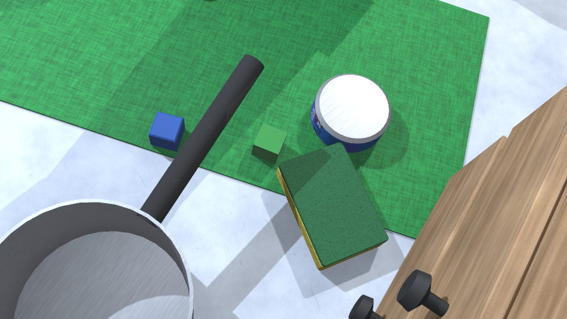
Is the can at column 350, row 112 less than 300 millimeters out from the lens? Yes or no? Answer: No.
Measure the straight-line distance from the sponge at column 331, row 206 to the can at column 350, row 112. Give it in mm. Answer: 106
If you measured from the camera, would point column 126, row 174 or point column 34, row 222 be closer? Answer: point column 34, row 222
